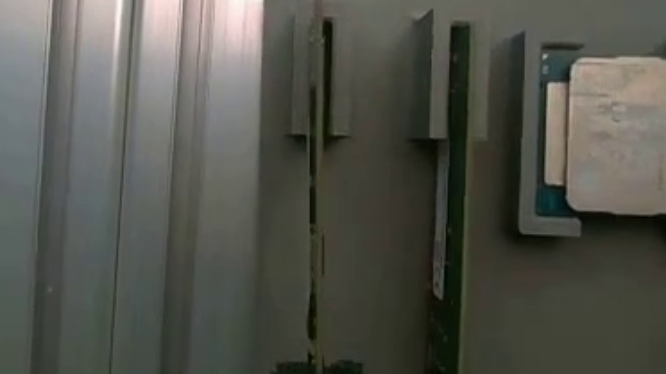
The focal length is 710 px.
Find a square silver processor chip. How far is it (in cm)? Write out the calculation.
Pixel: (636, 133)
Endpoints: (633, 215), (640, 58)
Apparent span = √((640 - 633)² + (215 - 58)²) = 157 px
Actual span ≈ 4.3 cm
Distance from the camera = focal length × actual span / apparent span = 710 × 4.3 / 157 = 19.4 cm
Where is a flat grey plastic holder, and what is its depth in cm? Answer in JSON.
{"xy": [602, 335], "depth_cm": 20.7}
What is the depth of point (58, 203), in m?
0.215
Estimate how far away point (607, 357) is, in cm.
20.7
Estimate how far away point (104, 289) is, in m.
0.215
